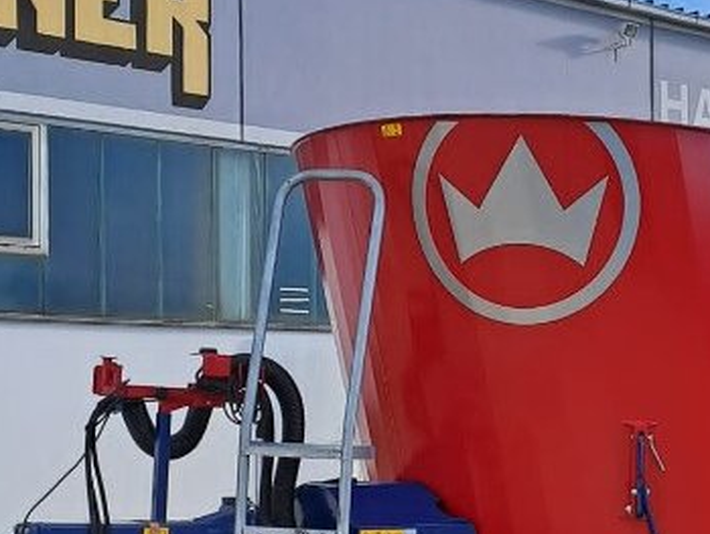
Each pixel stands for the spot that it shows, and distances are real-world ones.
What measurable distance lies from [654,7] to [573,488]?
1145cm

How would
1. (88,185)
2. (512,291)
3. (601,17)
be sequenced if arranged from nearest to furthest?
(512,291) → (88,185) → (601,17)

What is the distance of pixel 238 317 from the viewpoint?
14.3 metres

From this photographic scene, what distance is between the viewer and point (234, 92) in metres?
14.3

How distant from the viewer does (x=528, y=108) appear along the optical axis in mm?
15768

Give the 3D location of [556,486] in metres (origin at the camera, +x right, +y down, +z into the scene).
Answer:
(0.81, 0.88, 6.23)

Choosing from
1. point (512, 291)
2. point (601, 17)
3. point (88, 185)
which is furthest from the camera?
point (601, 17)

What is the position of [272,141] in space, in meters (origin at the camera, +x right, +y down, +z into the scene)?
(-0.74, -1.14, 14.55)

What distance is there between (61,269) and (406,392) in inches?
284

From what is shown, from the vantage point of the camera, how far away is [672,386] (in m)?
6.19

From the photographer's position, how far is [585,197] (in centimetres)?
617

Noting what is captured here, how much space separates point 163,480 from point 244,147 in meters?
8.27

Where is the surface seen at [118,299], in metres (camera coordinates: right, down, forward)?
(-1.99, 0.28, 13.55)

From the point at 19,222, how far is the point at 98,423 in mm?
7050

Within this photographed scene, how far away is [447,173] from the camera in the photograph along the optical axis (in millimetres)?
6288

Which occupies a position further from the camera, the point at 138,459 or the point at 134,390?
the point at 138,459

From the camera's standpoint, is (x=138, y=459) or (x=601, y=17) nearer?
(x=138, y=459)

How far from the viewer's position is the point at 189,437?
661 cm

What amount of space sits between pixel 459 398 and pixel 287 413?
70cm

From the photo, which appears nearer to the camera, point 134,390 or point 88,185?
point 134,390

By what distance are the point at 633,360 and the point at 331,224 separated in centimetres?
151

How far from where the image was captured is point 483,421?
6.31 m

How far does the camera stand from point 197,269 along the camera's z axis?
14074 mm
